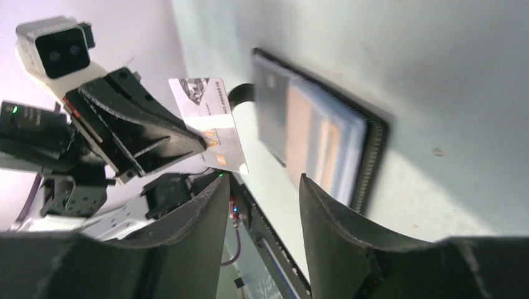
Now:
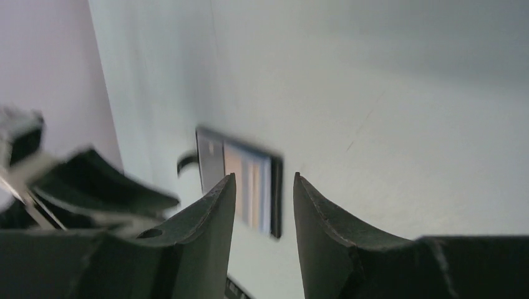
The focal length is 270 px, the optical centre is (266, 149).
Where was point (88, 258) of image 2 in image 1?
on the gripper
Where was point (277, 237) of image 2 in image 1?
hidden
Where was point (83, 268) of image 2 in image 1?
on the gripper
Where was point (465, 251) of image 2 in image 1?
on the gripper
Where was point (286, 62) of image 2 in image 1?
out of view
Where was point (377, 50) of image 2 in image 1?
out of view
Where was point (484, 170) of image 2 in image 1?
out of view
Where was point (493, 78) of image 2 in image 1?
out of view
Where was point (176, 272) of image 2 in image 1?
on the gripper
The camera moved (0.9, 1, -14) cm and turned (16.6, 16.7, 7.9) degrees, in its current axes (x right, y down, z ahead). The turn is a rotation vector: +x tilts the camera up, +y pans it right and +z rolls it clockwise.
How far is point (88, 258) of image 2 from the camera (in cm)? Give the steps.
Same point in image 1: it moves with the camera, so can't triangulate
Depth by eye ≈ 3.1 cm
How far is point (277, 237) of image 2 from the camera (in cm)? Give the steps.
Same point in image 1: hidden, so can't triangulate
Depth by eye ≈ 31.5 cm
